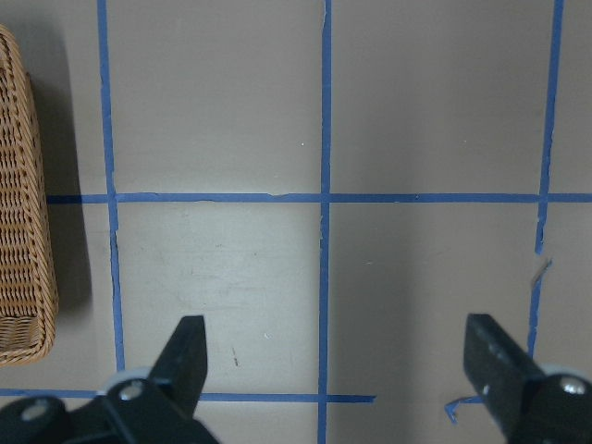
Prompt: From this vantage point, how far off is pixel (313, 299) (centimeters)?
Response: 49.1 centimeters

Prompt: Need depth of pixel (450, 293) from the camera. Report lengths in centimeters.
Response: 48.7 centimeters

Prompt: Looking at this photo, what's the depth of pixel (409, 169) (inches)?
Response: 18.5 inches

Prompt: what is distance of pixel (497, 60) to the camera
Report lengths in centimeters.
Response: 45.1 centimeters

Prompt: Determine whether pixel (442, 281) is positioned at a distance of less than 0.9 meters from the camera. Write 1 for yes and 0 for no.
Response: 1

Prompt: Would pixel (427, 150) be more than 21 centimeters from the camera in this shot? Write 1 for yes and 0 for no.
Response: 1

